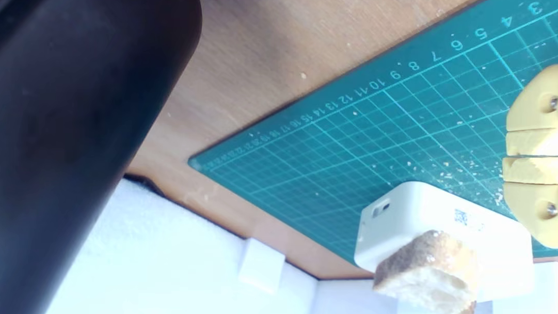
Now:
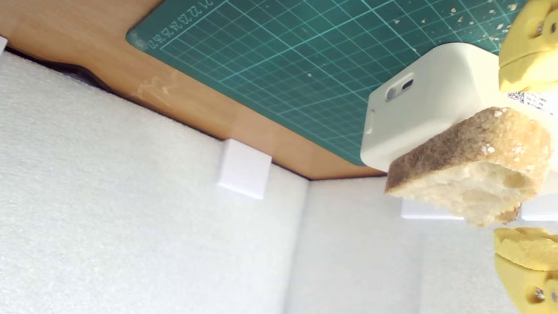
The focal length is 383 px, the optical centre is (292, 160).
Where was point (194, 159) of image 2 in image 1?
[221, 254]
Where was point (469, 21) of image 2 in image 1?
[421, 169]
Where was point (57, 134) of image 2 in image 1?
[120, 229]
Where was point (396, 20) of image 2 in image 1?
[373, 165]
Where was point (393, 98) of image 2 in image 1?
[377, 215]
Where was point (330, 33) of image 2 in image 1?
[330, 169]
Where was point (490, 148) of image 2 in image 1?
[432, 258]
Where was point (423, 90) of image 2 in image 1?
[395, 212]
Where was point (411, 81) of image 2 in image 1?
[388, 205]
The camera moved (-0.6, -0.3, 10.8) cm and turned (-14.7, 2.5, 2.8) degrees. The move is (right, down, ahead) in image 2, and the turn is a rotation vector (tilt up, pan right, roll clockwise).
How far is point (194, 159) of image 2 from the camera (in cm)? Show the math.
Same point in image 1: (221, 254)
Lens distortion: small
With the camera's turn undone = (221, 254) rotated by (14.7, -2.5, -2.8) degrees = (208, 158)
Shift in x = 208 − 194 = 14 px
Pixels from centre = 208 − 292 = -84 px
Depth = (focal length × move right − pixels from centre × move ahead) ÷ shift = (383 × (-0.6) − (-84) × 10.8) ÷ 14 = (-229.8 − (-907.2)) ÷ 14 = 677.4 ÷ 14 = 48.4 cm
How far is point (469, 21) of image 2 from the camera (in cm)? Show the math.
Same point in image 1: (421, 169)
Lens distortion: small
With the camera's turn undone = (421, 169) rotated by (14.7, -2.5, -2.8) degrees = (404, 64)
Shift in x = 404 − 469 = -65 px
Pixels from centre = 404 − 292 = 112 px
Depth = (focal length × move right − pixels from centre × move ahead) ÷ shift = (383 × (-0.6) − 112 × 10.8) ÷ (-65) = (-229.8 − 1209.6) ÷ (-65) = -1439.4 ÷ (-65) = 22.1 cm
